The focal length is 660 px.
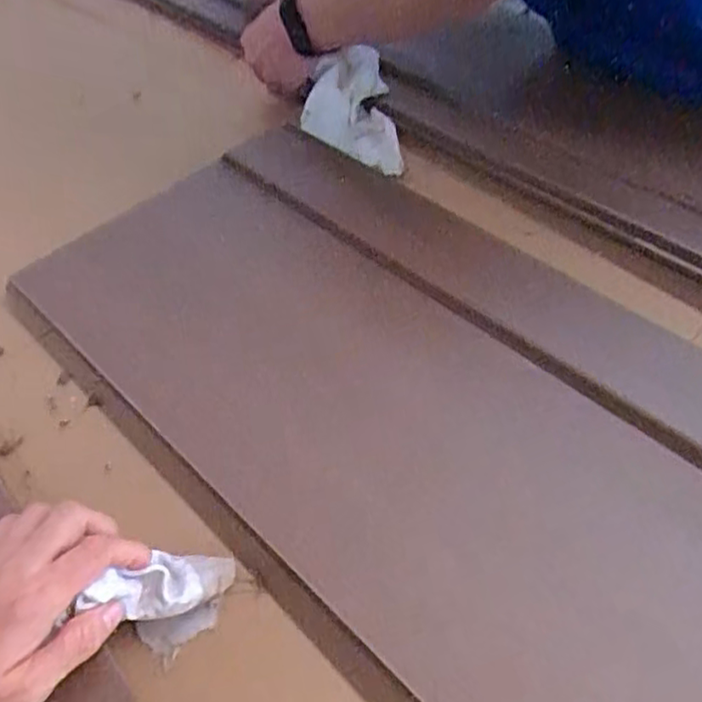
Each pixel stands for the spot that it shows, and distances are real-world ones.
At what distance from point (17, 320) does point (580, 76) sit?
57.7cm

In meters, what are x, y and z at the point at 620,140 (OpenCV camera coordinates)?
(0.302, -0.235, 0.741)

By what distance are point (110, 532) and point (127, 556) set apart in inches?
0.65

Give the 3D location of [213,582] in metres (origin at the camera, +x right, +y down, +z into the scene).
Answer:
(-0.078, 0.131, 0.376)

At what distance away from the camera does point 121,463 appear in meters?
0.441

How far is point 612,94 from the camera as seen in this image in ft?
2.262

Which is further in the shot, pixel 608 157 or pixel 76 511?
pixel 608 157

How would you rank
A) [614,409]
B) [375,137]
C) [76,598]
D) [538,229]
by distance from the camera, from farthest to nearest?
1. [375,137]
2. [538,229]
3. [614,409]
4. [76,598]

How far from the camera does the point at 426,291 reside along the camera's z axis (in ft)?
1.627

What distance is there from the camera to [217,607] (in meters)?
0.375

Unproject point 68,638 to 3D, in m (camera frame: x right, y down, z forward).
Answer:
(-0.137, 0.140, 0.322)

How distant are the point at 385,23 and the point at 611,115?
26.1 centimetres

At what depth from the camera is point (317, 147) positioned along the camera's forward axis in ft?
1.877

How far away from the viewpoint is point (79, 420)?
468 mm

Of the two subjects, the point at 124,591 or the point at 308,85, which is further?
the point at 308,85

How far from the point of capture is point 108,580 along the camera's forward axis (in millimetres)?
345

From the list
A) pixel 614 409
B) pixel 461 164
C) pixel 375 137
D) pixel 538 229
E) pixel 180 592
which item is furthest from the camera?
pixel 375 137

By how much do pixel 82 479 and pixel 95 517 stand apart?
93 millimetres

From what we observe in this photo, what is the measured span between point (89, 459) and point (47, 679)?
160mm

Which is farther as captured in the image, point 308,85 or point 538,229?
point 308,85

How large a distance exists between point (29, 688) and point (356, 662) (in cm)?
16.0

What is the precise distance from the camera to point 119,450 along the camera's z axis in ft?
1.450

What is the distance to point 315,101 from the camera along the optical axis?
0.809 m
